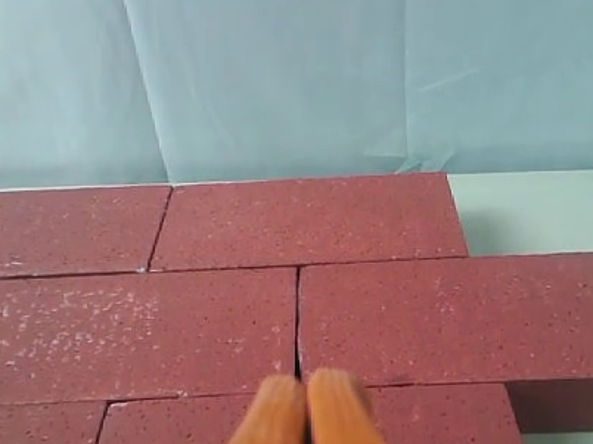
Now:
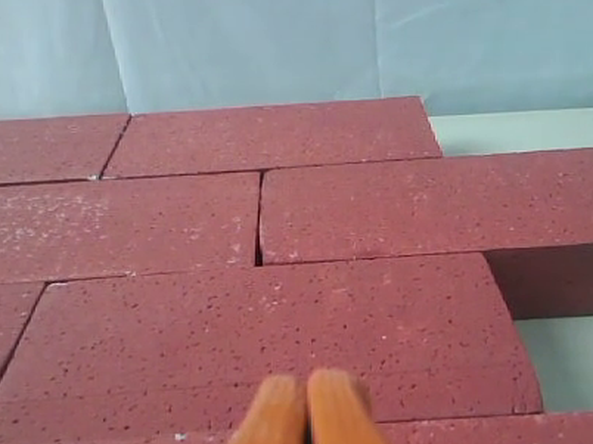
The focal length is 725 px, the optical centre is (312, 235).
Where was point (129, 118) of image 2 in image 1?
[169, 192]
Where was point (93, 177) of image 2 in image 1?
[141, 269]
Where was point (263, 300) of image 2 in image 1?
hidden
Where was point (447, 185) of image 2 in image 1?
[472, 294]
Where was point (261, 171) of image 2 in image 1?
[297, 268]
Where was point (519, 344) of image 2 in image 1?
out of view
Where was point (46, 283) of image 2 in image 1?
[107, 403]
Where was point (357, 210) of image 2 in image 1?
[388, 323]
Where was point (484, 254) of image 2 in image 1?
[506, 386]
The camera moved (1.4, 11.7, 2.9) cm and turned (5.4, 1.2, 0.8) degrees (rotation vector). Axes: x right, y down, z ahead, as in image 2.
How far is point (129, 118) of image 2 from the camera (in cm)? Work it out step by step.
In image 1: (169, 192)
Lens distortion: small
With the camera's turn undone = (169, 192) rotated by (-5.4, -1.2, -0.8) degrees = (153, 262)
Disparity in y = 262 - 118 = 144 px
Pixels from centre = 262 - 235 = 27 px
Depth = (focal length * move down - pixels from centre * move ahead) / disparity = (725 * 11.7 - 27 * 2.9) / 144 = (8482.5 - 78.3) / 144 = 8404.2 / 144 = 58.4 cm
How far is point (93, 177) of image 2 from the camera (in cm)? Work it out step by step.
In image 1: (141, 269)
Lens distortion: small
With the camera's turn undone = (141, 269) rotated by (-5.4, -1.2, -0.8) degrees = (124, 341)
Disparity in y = 341 - 177 = 164 px
Pixels from centre = 341 - 235 = 106 px
Depth = (focal length * move down - pixels from centre * move ahead) / disparity = (725 * 11.7 - 106 * 2.9) / 164 = (8482.5 - 307.4) / 164 = 8175.1 / 164 = 49.8 cm
